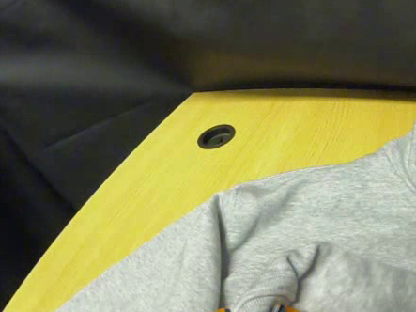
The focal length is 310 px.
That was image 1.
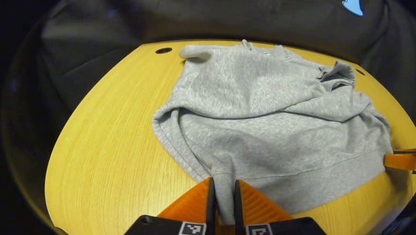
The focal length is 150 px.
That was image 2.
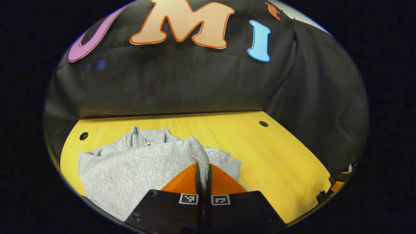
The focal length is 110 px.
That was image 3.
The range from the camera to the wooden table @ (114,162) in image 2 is 16.2 cm.
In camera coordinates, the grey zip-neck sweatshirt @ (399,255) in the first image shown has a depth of 17.7 cm.
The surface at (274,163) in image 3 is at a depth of 29.1 cm.
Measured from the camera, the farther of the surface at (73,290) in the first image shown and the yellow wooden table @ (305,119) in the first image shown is the yellow wooden table @ (305,119) in the first image shown.
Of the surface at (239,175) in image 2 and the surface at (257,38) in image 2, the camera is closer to the surface at (239,175) in image 2.
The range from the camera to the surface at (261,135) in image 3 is 41.3 cm.
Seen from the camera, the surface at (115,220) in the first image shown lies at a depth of 35.7 cm.
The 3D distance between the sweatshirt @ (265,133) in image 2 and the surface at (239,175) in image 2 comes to 6.8 cm.
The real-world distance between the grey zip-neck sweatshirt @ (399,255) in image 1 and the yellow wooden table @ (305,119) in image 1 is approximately 24.6 cm.
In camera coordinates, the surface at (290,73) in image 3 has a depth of 50.3 cm.
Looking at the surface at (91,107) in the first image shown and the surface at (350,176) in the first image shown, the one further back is the surface at (91,107) in the first image shown.
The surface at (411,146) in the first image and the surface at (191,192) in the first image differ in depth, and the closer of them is the surface at (411,146) in the first image.
